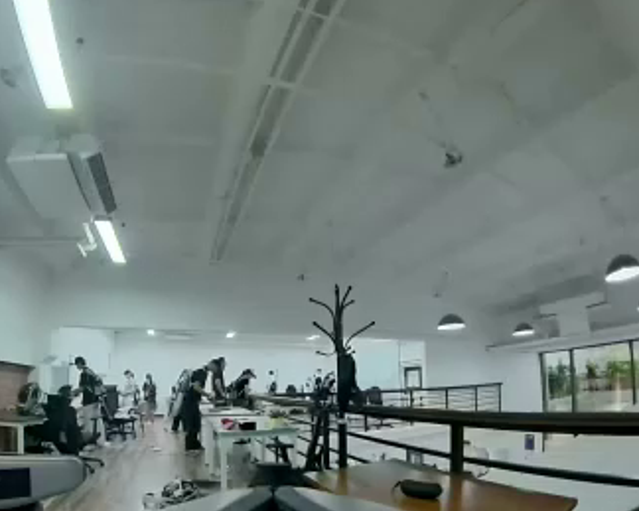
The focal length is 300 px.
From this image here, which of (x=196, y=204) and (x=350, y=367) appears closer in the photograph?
(x=350, y=367)

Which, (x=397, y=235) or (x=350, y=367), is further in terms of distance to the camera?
(x=397, y=235)

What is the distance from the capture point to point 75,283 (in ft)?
13.91

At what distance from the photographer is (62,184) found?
7.137 feet

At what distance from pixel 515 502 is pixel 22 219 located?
17.371 feet

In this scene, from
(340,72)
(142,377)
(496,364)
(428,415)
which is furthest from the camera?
(496,364)

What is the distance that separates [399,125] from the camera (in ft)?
10.54

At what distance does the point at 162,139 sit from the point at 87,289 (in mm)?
3322

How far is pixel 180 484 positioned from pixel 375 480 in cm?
221.7

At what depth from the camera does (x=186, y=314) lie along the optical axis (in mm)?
4823

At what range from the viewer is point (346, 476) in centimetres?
117.1

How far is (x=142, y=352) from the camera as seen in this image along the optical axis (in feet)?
15.94

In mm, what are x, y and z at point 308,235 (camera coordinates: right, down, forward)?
(-175, -329, 5055)

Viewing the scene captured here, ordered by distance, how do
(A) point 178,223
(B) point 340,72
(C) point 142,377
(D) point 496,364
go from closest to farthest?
1. (B) point 340,72
2. (A) point 178,223
3. (C) point 142,377
4. (D) point 496,364

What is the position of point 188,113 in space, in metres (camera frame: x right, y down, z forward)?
(-1.144, -1.365, 2.613)

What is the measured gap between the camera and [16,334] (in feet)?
9.83

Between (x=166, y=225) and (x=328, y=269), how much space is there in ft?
10.19

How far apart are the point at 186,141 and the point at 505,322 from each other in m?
6.94

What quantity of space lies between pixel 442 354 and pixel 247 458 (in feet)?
14.12

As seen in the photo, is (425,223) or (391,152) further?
(425,223)

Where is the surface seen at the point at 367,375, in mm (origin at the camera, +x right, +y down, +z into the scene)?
(1041, 2389, 5753)

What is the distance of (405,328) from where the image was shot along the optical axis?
19.308ft

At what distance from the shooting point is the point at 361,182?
13.115ft
